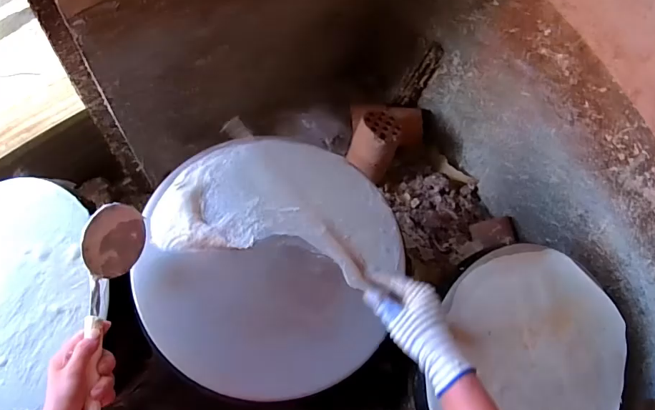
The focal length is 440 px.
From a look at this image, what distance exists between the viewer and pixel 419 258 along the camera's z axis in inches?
35.69

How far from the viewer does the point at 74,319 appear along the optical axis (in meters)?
0.520

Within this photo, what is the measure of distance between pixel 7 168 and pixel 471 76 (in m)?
1.232

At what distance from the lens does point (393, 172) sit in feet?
3.541

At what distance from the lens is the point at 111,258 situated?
508mm

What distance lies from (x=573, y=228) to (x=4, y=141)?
1.358m

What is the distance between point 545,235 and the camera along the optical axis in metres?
0.875

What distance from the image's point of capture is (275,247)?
570 millimetres

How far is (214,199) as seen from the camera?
595 millimetres

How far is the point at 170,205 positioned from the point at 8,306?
0.976ft

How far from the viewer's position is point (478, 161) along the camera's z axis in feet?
3.233

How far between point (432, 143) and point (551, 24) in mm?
503

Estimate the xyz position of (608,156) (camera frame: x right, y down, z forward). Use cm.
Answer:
(48.1, -9.3, 63.8)

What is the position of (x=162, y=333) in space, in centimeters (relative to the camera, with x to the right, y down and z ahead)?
(-21.5, 16.5, 52.7)

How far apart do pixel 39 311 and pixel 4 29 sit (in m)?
2.907

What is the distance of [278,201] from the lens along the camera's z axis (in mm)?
601

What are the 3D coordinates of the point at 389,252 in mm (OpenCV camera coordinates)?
(86, 65, 600)
